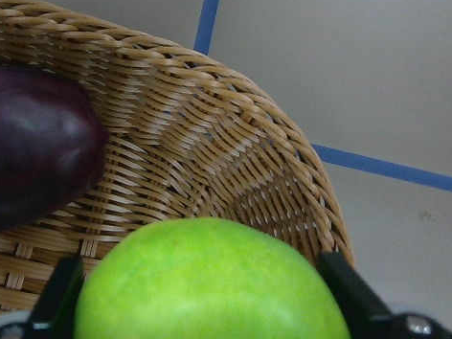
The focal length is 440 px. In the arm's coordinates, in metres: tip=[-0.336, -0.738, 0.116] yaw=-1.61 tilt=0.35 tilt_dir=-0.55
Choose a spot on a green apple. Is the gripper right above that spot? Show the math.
Green apple: at (211, 276)
Spot straight below the gripper: (197, 270)
Error right in the image ≈ -0.005 m (as if seen from straight overhead; perspective puts the point's pixel right of the landing spot)
Error up in the image ≈ 0.004 m
Image right, in the arm's axes = (cos(yaw), sin(yaw)) = (cos(-1.61), sin(-1.61)) = (-0.039, -0.999)
Image up, in the arm's axes = (-sin(yaw), cos(yaw)) = (0.999, -0.039)
Move = error right × image right + error up × image up = -0.005 × (-0.039, -0.999) + 0.004 × (0.999, -0.039) = (0.004, 0.005) m
New position = tip + move = (-0.336, -0.738) + (0.004, 0.005) = (-0.332, -0.733) m
Distance to move = √(0.004² + 0.005²) = 0.006 m
Lined up (within 0.02 m)? 0.006 < 0.02, so yes
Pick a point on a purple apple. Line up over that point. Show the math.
Purple apple: at (1, 148)
Spot straight below the gripper: (197, 270)
Error right in the image ≈ -0.077 m
Error up in the image ≈ 0.048 m
Image right, in the arm's axes = (cos(yaw), sin(yaw)) = (cos(-1.61), sin(-1.61)) = (-0.039, -0.999)
Image up, in the arm's axes = (-sin(yaw), cos(yaw)) = (0.999, -0.039)
Move = error right × image right + error up × image up = -0.077 × (-0.039, -0.999) + 0.048 × (0.999, -0.039) = (0.051, 0.075) m
New position = tip + move = (-0.336, -0.738) + (0.051, 0.075) = (-0.285, -0.663) m
Distance to move = √(0.051² + 0.075²) = 0.091 m
Already lined up (within 0.02 m)? 0.091 ≥ 0.02, so no
